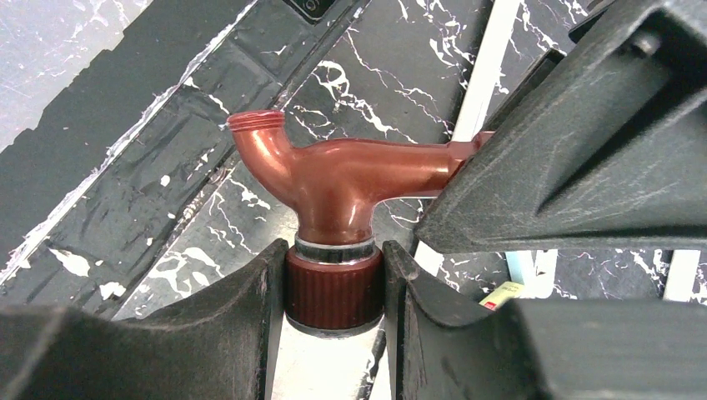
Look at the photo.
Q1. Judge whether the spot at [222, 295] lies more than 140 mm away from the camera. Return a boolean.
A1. False

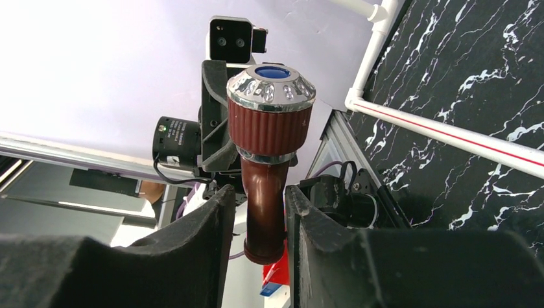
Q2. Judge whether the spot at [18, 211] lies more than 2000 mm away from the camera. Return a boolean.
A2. True

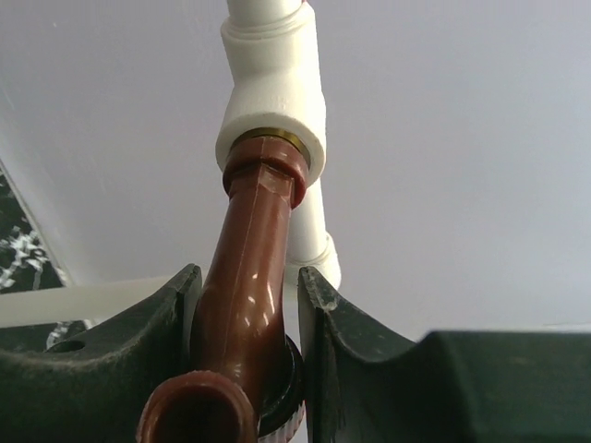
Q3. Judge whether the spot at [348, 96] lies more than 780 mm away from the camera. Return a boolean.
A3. False

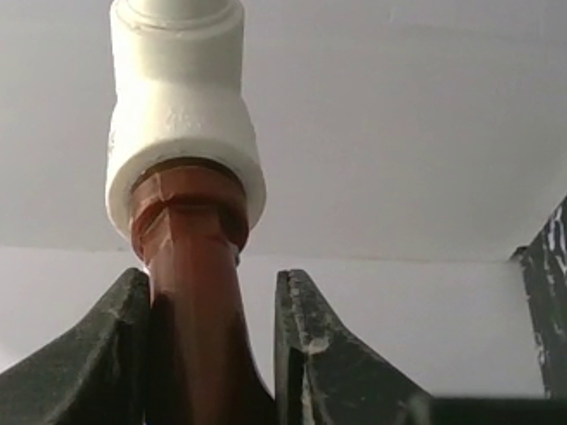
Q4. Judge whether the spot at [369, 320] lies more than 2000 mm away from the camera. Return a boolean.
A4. False

